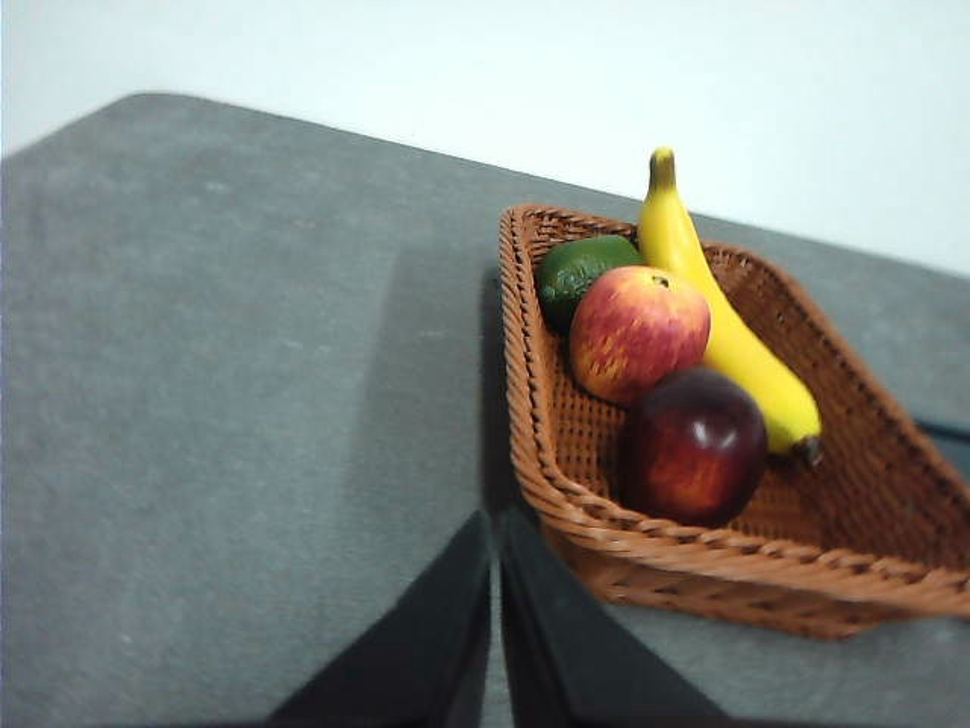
<question>How far must you still advance to be level with the green fruit? Reply in plain English.</question>
<answer>28.8cm ahead.</answer>
<question>wrist cam: the brown wicker basket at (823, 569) above or below the jaws' center line, how far
Reply in plain English.</question>
<answer>7.0cm down in the wrist view.</answer>
<question>Ignoring left-right and up-down, how far ahead of the fingers along the gripper's axis is the brown wicker basket? Reply in plain English.</question>
<answer>Around 8.3cm to go.</answer>
